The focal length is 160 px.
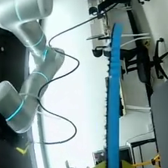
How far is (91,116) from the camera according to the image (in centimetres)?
319.7

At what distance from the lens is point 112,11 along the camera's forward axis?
3653mm

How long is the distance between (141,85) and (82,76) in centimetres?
128.9

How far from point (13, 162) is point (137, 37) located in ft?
12.394

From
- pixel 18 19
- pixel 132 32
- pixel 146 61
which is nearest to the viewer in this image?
pixel 18 19

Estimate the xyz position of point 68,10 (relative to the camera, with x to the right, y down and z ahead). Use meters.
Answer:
(-0.476, -1.982, 3.967)

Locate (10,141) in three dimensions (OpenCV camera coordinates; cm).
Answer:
(-15.7, 11.1, 29.3)

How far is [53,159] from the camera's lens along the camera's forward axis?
313.1 cm

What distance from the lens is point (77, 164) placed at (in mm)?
3008

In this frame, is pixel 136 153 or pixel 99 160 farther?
pixel 136 153

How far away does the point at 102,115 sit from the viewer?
10.397 ft

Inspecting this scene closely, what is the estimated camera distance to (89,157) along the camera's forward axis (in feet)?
9.835

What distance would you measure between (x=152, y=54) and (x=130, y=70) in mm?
620

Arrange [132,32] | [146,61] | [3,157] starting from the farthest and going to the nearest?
[132,32]
[3,157]
[146,61]

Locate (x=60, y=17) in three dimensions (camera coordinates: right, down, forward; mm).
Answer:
(-674, -1747, 3943)

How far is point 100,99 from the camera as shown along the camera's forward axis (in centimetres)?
325.6

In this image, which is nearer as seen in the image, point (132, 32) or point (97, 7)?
point (97, 7)

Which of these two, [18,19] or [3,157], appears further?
[3,157]

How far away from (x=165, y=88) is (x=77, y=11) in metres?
3.833

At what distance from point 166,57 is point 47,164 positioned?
10.370 feet

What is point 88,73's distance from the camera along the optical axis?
11.248 ft

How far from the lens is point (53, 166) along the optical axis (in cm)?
309.6

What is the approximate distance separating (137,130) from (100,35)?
7.079 feet
